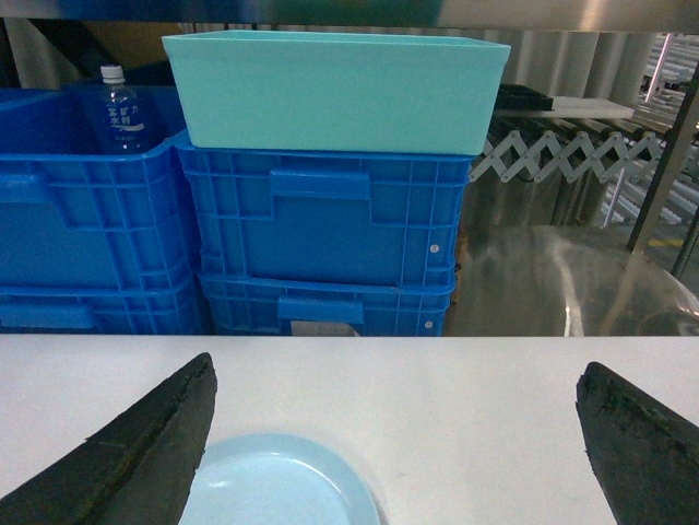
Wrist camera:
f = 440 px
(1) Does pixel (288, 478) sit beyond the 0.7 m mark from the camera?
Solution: No
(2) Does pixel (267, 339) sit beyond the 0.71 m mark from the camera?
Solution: No
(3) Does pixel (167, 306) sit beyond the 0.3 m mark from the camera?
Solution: Yes
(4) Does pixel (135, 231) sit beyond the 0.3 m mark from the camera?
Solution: Yes
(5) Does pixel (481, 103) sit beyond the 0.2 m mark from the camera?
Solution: Yes
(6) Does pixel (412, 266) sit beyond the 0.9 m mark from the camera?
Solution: No
